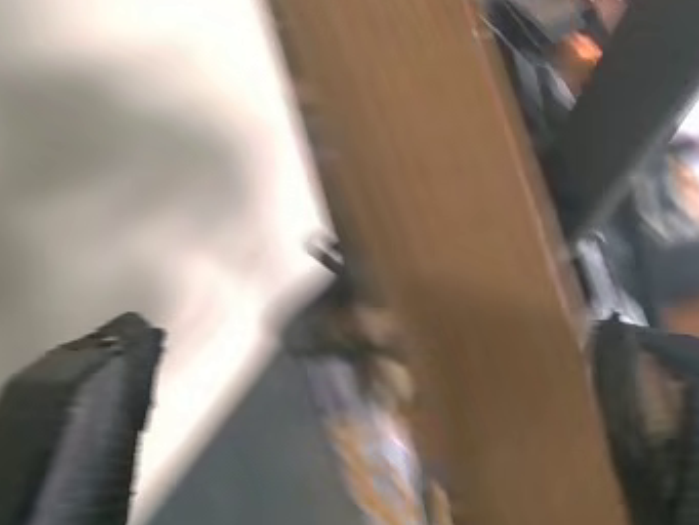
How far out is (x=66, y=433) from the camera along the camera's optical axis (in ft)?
0.23

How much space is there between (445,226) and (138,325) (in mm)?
41

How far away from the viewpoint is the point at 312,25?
10.2 cm

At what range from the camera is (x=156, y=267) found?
293 mm

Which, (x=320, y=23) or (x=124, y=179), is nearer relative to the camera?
(x=320, y=23)

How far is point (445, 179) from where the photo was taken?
0.10 metres

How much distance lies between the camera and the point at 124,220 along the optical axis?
277mm

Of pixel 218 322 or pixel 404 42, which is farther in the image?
pixel 218 322

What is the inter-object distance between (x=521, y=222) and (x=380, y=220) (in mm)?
18

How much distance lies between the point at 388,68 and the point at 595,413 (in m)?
0.05

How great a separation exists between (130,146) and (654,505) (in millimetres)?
247

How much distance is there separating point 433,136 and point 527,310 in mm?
25

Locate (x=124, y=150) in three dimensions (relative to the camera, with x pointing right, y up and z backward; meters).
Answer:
(-0.082, 0.040, -0.289)

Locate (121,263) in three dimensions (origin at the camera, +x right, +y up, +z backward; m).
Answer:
(-0.076, 0.000, -0.268)

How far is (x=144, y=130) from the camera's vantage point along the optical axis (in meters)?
0.31

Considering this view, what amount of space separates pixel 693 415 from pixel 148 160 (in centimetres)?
25.9

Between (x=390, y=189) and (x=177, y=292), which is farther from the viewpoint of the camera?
(x=177, y=292)

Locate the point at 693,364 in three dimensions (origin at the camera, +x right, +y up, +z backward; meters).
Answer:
(0.034, -0.010, -0.082)

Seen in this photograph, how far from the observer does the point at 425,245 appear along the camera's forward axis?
0.10 meters

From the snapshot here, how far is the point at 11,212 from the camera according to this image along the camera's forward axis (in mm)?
214

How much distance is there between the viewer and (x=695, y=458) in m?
0.08
